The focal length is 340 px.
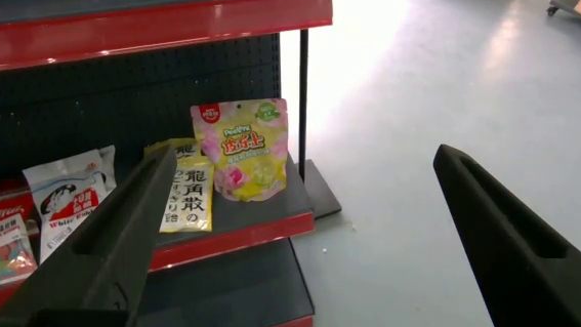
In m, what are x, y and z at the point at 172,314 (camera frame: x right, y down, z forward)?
(-0.330, 0.423, 0.923)

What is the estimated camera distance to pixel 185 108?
78.5 cm

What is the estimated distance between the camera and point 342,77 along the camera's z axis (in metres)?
1.959

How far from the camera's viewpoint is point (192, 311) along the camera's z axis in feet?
3.050

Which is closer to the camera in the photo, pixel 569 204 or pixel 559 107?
pixel 569 204

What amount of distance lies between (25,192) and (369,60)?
6.180 feet

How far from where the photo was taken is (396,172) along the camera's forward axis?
1.487 metres

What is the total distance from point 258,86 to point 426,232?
88.2cm

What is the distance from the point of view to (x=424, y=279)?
1.158m

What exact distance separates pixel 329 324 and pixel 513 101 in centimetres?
164.9

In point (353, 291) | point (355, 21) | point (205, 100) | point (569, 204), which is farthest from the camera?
point (355, 21)

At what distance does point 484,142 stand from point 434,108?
11.81 inches

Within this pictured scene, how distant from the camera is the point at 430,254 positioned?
4.016ft

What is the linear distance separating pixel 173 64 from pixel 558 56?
101.05 inches

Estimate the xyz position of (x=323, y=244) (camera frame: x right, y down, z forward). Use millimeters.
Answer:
(118, 293, 1213)

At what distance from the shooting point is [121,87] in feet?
2.307

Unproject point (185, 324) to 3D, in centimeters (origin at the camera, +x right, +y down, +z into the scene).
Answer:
(-28.7, 44.3, 90.7)

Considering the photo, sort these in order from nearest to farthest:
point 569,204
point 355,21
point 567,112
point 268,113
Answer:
point 268,113 < point 569,204 < point 567,112 < point 355,21

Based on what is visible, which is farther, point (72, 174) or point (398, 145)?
point (398, 145)

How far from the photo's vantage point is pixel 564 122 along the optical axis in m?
1.818

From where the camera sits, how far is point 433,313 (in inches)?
42.71

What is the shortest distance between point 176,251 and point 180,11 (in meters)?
0.441

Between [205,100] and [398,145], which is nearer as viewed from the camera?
[205,100]
